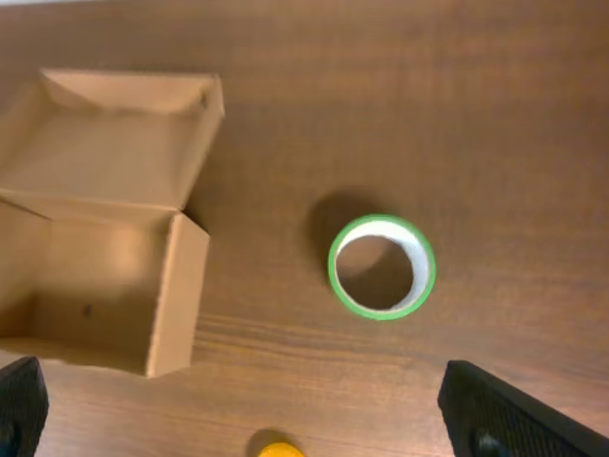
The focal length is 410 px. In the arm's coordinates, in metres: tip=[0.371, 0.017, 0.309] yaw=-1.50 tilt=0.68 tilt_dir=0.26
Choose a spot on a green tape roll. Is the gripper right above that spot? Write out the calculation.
Green tape roll: at (383, 226)
Going straight down, the gripper lands at: (295, 338)
Offset right in the image ≈ 0.082 m
Offset up in the image ≈ 0.100 m
Image right, in the arm's axes = (cos(yaw), sin(yaw)) = (cos(-1.50), sin(-1.50)) = (0.071, -0.997)
Image up, in the arm's axes = (-sin(yaw), cos(yaw)) = (0.997, 0.071)
Move = offset right * image right + offset up * image up = 0.082 * (0.071, -0.997) + 0.100 * (0.997, 0.071) = (0.106, -0.075) m
New position = tip + move = (0.371, 0.017) + (0.106, -0.075) = (0.477, -0.058) m
Distance to move = sqrt(0.106^2 + (-0.075)^2) = 0.130 m
Lined up (within 0.02 m)? 0.130 >= 0.02, so no
